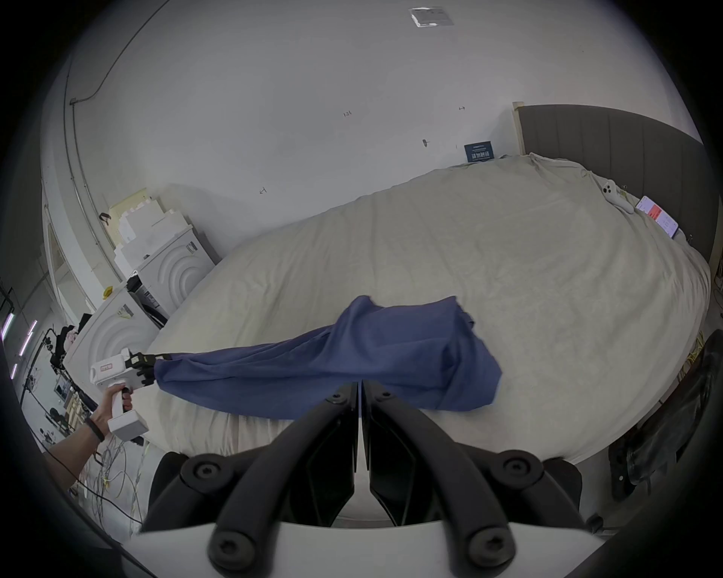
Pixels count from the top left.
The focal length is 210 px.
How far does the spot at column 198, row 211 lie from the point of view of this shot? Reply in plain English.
From the lens, the spot at column 198, row 211 is about 47.3 inches away.
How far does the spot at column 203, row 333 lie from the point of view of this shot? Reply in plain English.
From the lens, the spot at column 203, row 333 is about 21.2 inches away.
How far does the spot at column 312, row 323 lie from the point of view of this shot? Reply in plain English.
From the lens, the spot at column 312, row 323 is about 15.7 inches away.
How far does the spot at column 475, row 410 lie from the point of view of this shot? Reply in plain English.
From the lens, the spot at column 475, row 410 is about 7.5 inches away.
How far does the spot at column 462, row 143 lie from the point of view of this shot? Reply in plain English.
From the lens, the spot at column 462, row 143 is about 36.5 inches away.
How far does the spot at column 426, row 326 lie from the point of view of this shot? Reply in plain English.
From the lens, the spot at column 426, row 326 is about 10.7 inches away.
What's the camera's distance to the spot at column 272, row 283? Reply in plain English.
Along the camera's viewing axis, the spot at column 272, row 283 is 23.6 inches out.
